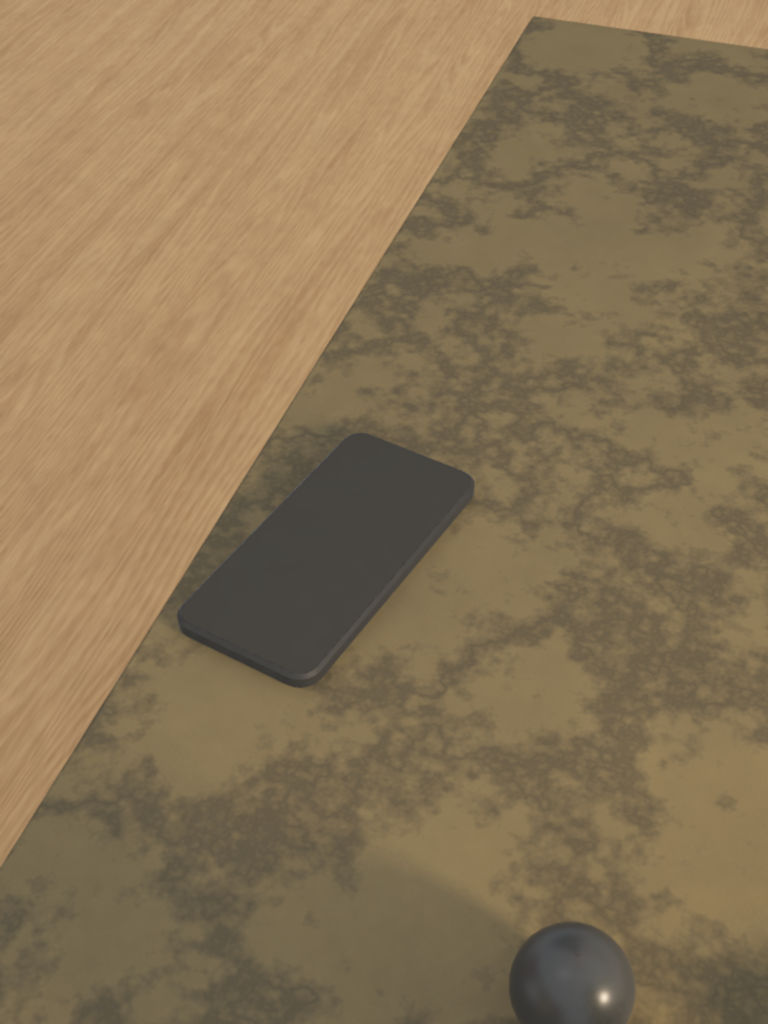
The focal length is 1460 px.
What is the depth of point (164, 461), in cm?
203.7
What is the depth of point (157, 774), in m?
0.545
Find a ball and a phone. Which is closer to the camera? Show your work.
Ball: pixel (571, 977), depth ≈ 44.2 cm
Phone: pixel (326, 559), depth ≈ 61.6 cm
Depths: 44.2 < 61.6
Closer: ball
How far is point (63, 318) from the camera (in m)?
2.288
